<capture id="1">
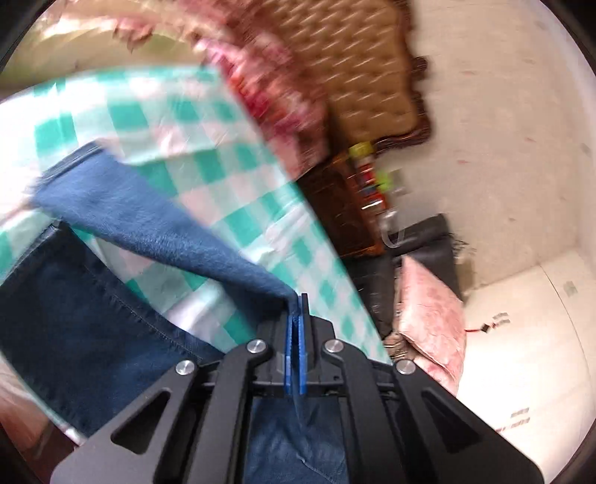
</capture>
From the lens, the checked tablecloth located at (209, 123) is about 13.1 in away.
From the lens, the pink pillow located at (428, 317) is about 33.4 in away.
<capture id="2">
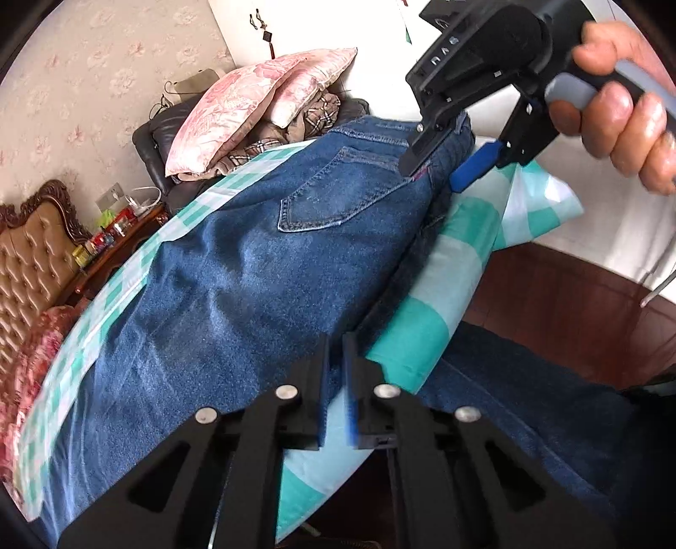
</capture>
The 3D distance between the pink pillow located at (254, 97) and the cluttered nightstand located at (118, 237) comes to 32.5 in.
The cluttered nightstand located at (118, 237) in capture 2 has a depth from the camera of 33.1 in.
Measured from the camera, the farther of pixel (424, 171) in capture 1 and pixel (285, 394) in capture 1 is pixel (424, 171) in capture 1.
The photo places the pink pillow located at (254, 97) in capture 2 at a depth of 25.2 in.
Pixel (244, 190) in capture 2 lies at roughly 11.5 in from the camera.
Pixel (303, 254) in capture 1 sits 18.0 in from the camera.
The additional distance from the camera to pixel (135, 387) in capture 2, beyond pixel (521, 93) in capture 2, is 1.6 in.
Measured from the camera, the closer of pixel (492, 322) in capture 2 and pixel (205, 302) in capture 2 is pixel (205, 302) in capture 2.
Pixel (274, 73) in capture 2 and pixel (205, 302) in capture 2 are 32.5 in apart.
